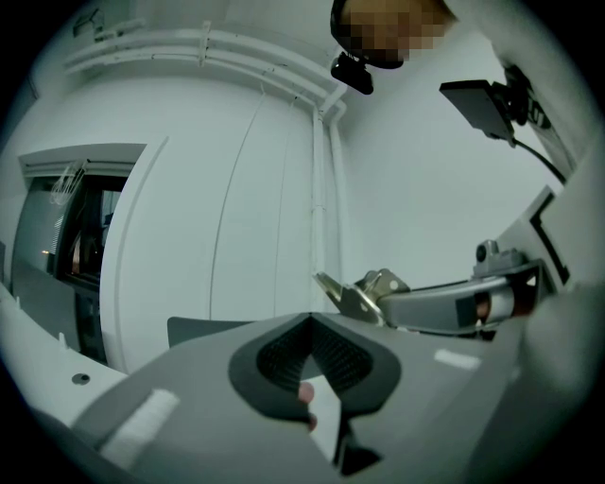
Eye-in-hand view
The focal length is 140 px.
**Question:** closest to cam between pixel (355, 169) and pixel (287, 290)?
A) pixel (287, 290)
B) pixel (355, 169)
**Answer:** A

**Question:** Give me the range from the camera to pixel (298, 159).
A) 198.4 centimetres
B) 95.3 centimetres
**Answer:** B

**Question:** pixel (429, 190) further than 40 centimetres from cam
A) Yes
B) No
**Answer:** A

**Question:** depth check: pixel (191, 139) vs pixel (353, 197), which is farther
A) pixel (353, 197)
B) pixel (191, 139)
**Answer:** A

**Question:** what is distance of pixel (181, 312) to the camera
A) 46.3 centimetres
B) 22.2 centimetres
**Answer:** A

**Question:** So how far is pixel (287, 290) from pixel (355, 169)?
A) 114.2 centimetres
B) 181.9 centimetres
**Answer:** A

